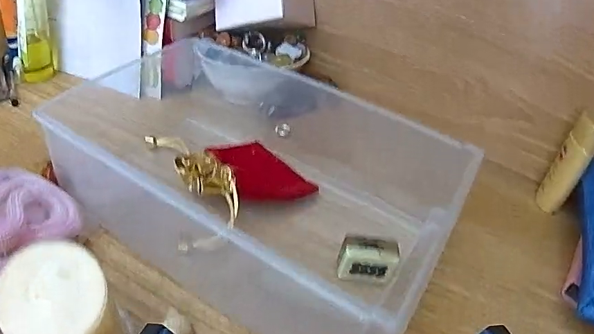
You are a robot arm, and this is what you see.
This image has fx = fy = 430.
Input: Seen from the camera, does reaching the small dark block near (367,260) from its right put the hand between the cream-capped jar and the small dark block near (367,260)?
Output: No
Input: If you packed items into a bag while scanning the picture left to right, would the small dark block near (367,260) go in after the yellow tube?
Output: No
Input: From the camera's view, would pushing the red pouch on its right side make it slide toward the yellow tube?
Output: No
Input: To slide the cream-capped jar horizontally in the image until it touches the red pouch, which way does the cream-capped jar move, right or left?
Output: Right
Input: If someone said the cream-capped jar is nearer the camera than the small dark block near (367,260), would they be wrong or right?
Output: Right
